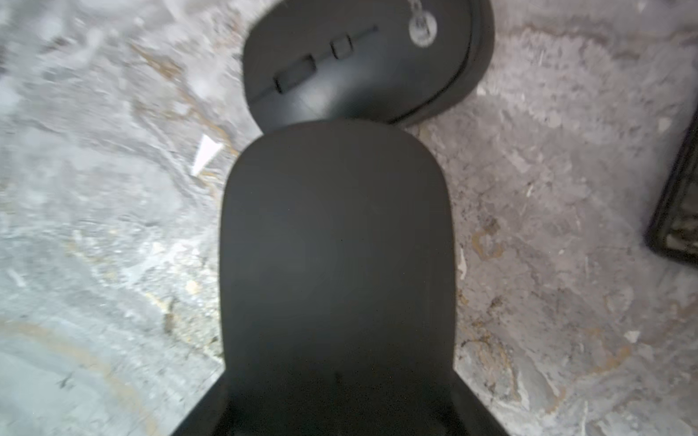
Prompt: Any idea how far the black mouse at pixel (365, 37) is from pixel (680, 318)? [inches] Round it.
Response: About 7 inches.

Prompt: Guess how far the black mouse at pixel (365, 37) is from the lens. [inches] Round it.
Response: About 4 inches.

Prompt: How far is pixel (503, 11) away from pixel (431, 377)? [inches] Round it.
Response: About 5 inches.

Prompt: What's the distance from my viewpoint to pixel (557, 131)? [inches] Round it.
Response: About 5 inches.

